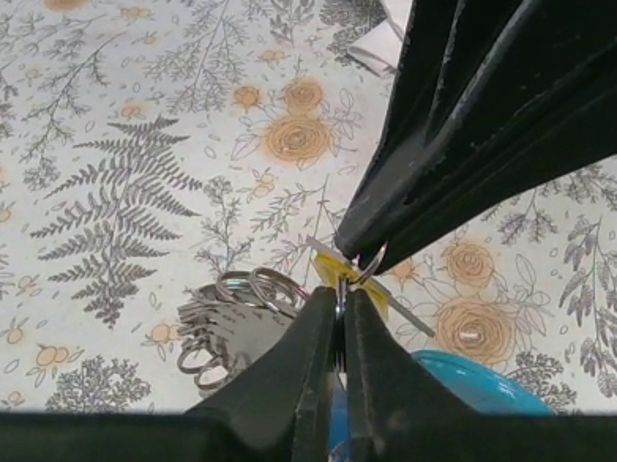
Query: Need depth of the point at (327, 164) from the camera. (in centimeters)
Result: 38.6 centimeters
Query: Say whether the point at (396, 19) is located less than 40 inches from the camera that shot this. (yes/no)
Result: Yes
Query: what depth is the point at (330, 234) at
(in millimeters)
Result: 355 millimeters
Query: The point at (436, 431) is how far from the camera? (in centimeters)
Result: 3.3 centimeters
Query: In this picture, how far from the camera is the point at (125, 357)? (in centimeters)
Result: 32.3 centimeters
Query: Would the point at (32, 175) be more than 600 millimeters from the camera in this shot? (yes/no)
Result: No
